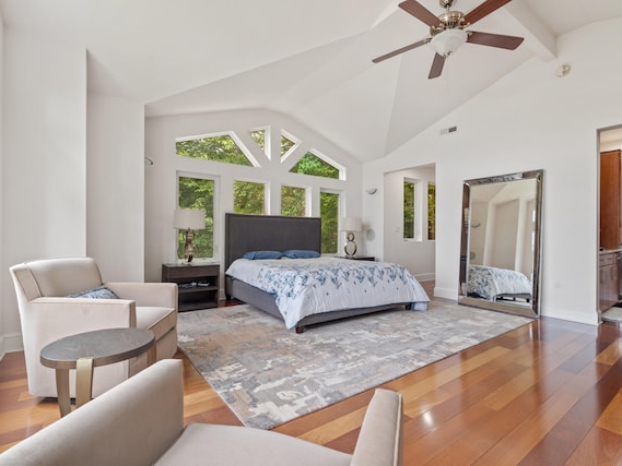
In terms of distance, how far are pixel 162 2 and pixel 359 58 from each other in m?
2.45

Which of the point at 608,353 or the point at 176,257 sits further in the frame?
the point at 176,257

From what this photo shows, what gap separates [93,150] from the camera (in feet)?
11.9

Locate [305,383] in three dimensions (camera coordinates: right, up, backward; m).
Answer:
(-0.04, -1.05, -2.27)

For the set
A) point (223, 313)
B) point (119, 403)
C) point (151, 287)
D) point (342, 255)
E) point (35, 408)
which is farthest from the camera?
point (342, 255)

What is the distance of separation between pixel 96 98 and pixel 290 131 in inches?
123

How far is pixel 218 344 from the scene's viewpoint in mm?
3037

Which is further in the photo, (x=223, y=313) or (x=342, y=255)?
(x=342, y=255)

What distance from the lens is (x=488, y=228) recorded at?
495cm

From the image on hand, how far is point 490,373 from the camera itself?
250 centimetres

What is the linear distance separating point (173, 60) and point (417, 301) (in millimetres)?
4079

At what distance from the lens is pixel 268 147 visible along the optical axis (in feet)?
19.0

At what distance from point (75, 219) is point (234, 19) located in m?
2.44

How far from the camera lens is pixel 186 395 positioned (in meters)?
2.08

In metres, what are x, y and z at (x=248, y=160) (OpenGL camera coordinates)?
(-1.08, 1.25, -5.59)

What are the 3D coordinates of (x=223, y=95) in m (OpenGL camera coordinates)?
(-1.21, 1.90, -4.46)

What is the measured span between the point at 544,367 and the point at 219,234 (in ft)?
14.4

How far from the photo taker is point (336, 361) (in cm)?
266

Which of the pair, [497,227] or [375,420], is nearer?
[375,420]

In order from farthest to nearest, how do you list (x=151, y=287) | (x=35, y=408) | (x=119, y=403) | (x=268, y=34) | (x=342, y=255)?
1. (x=342, y=255)
2. (x=268, y=34)
3. (x=151, y=287)
4. (x=35, y=408)
5. (x=119, y=403)

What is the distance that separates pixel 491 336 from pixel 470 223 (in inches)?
87.0

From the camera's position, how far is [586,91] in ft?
13.4

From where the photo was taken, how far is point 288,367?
8.34 feet
